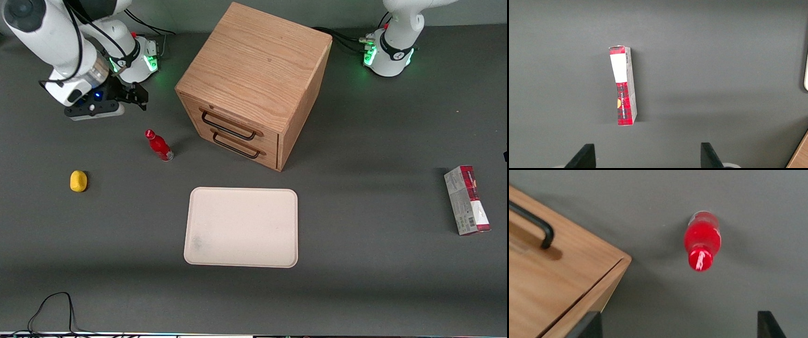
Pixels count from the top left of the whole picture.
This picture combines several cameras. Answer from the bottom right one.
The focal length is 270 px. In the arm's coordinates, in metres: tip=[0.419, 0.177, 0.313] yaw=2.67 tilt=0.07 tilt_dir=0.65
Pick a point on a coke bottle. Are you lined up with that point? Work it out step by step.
Coke bottle: pixel (702, 241)
Where the gripper would land: (690, 240)
Gap right in the image ≈ 0.016 m
Gap up in the image ≈ 0.000 m
Image right, in the arm's axes = (cos(yaw), sin(yaw)) = (cos(2.67), sin(2.67)) = (-0.891, 0.454)
Image up, in the arm's axes = (-sin(yaw), cos(yaw)) = (-0.454, -0.891)
Move = gap right × image right + gap up × image up = 0.016 × (-0.891, 0.454) + 0.000 × (-0.454, -0.891) = (-0.014, 0.007) m
New position = tip + move = (0.419, 0.177) + (-0.014, 0.007) = (0.405, 0.184) m
Distance to move = √((-0.014)² + 0.007²) = 0.016 m
Lined up (within 0.02 m)? 0.016 < 0.02, so yes
